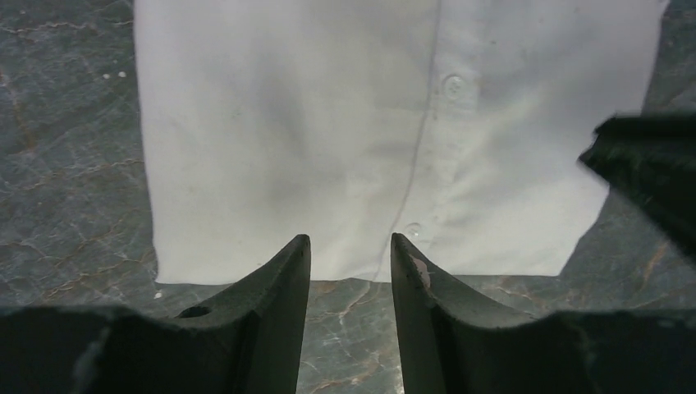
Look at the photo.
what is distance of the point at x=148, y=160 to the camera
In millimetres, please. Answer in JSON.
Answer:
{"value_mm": 164}
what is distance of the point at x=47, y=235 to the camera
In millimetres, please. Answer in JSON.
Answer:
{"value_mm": 198}
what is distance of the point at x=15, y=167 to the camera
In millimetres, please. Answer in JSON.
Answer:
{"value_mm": 184}
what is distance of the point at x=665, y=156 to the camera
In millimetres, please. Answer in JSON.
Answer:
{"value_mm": 117}
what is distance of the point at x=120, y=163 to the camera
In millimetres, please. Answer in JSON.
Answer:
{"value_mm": 194}
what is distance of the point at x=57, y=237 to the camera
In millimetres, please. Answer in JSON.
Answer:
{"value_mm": 199}
